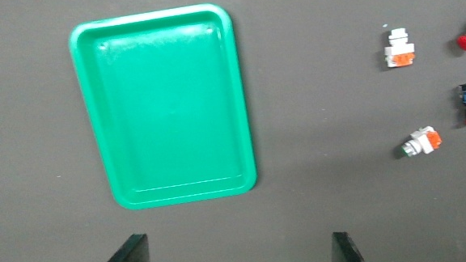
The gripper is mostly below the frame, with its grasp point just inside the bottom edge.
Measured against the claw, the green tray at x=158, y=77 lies left.
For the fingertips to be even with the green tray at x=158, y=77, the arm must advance 39.3 cm.
